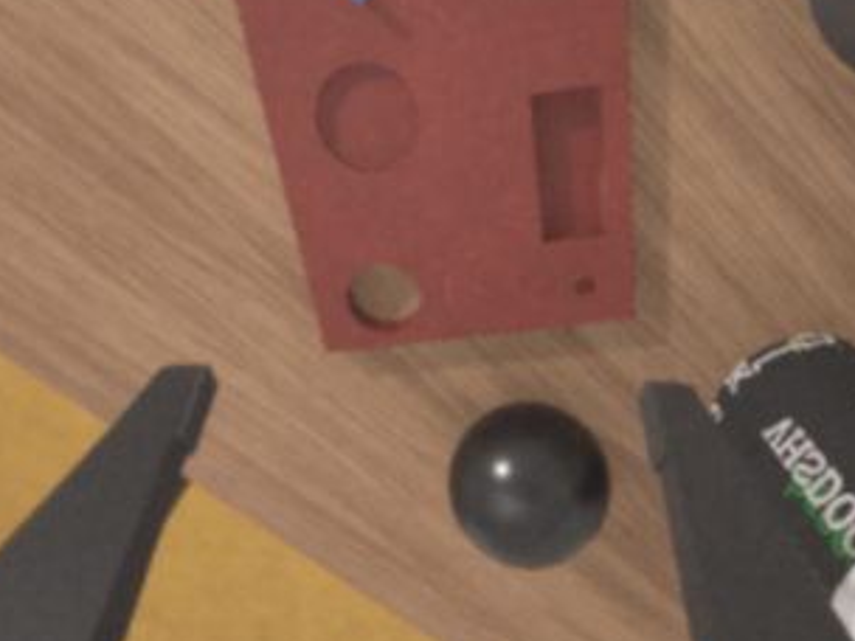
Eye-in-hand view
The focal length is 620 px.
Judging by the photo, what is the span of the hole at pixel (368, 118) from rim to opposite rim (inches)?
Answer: ~1.5 inches
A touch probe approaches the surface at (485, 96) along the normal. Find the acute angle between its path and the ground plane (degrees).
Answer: ~90°
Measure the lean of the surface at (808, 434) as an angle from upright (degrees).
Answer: ~0°
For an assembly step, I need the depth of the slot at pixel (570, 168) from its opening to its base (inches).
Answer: ~0.4 inches
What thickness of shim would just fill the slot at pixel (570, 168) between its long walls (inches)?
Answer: ~1.0 inches
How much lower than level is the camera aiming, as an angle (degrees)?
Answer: ~65°
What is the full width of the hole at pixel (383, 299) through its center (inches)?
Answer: ~1.2 inches
